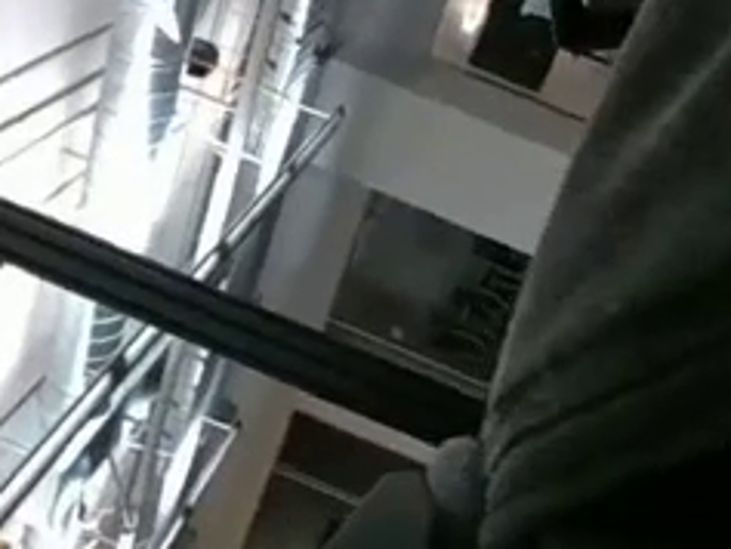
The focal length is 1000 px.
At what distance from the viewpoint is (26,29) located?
3.566 m

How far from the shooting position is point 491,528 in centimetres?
9.2

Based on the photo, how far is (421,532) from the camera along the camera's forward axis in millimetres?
85

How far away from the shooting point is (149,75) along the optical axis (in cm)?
402.9

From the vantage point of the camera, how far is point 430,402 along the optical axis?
2.285ft

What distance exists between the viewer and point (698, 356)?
0.318ft
